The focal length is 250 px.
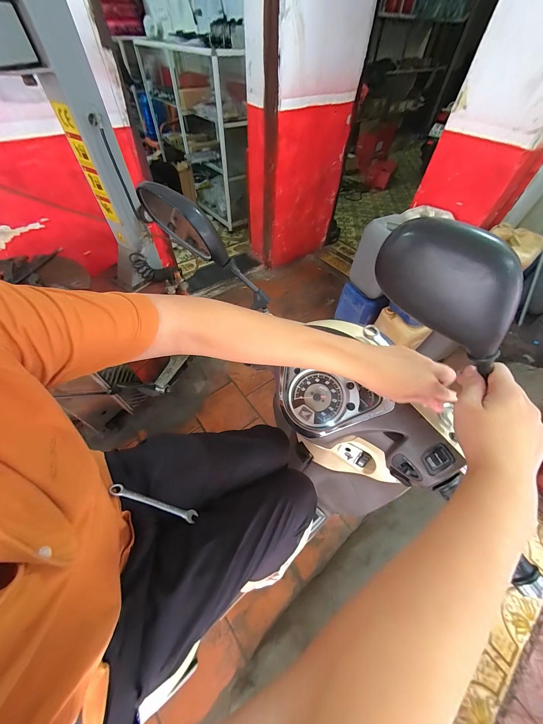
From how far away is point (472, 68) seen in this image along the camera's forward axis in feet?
3.88

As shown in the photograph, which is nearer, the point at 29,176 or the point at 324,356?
the point at 324,356

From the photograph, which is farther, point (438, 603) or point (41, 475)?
point (41, 475)

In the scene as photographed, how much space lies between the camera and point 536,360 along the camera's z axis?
188.5 centimetres

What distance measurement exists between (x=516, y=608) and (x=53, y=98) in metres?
2.62

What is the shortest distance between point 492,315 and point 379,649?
0.28 metres

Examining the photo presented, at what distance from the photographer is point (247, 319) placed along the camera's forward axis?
0.994 ft

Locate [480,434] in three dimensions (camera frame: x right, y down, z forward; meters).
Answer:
(0.199, 0.069, 0.236)

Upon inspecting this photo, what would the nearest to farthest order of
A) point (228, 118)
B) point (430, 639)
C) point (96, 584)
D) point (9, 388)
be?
1. point (430, 639)
2. point (9, 388)
3. point (96, 584)
4. point (228, 118)

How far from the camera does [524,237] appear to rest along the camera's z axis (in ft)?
4.31

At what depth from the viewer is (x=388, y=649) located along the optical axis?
15.2 cm

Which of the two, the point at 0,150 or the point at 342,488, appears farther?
the point at 0,150

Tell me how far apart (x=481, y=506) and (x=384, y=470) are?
32.8 cm

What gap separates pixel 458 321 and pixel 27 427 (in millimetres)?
412

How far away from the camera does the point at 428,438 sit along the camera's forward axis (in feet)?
1.10

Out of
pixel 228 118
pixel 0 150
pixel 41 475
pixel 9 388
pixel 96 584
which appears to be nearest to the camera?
pixel 9 388

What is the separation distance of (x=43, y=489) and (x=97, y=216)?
162.2cm

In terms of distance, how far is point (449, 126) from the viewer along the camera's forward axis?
1.28m

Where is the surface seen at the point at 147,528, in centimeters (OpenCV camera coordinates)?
(-19.6, 26.3, 39.3)

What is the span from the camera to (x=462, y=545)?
0.18 meters

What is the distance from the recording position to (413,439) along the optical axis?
345mm

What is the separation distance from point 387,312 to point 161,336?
1.53m

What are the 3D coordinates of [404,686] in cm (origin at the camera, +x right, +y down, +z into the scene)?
(7.4, 18.1, 13.9)
